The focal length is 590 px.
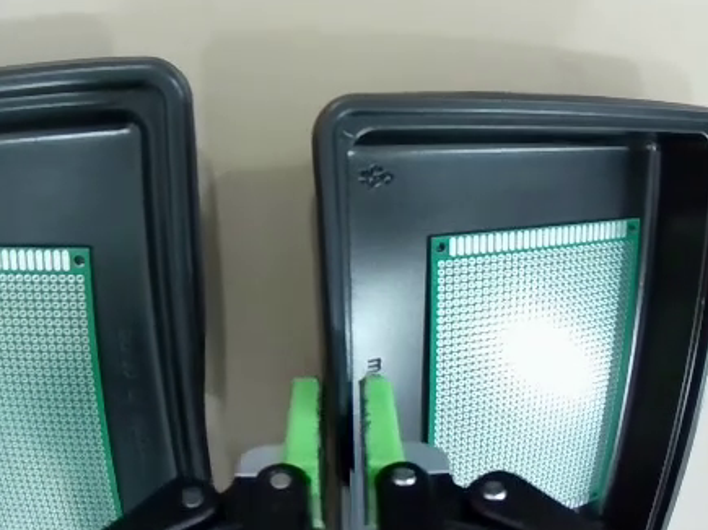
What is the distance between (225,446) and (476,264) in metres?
0.094

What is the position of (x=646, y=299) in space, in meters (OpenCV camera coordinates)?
(0.101, 0.013, 0.185)

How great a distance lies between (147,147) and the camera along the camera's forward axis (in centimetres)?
13.7

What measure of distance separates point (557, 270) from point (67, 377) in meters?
0.148

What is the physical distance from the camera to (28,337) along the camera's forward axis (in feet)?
0.477

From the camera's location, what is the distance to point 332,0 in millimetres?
146

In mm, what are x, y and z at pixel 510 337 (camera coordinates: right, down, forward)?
(48, 22, 175)

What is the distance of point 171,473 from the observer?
169mm

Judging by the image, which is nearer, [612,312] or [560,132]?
[560,132]

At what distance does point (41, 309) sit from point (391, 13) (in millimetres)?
126

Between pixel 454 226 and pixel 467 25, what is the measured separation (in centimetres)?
5.9

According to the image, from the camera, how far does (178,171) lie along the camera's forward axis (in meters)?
0.119

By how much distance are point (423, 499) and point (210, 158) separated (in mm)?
100

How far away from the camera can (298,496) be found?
0.099m

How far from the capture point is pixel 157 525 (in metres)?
0.089

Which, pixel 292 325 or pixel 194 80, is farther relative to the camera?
pixel 292 325

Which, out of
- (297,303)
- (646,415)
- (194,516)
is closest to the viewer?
(194,516)

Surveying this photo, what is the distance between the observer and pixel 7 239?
0.444ft

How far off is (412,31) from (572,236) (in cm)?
7.7

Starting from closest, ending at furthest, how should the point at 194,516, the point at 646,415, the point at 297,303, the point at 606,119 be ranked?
the point at 194,516 → the point at 606,119 → the point at 297,303 → the point at 646,415

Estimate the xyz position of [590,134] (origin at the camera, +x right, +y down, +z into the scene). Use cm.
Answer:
(6.9, -3.8, 16.0)

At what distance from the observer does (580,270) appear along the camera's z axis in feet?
0.575
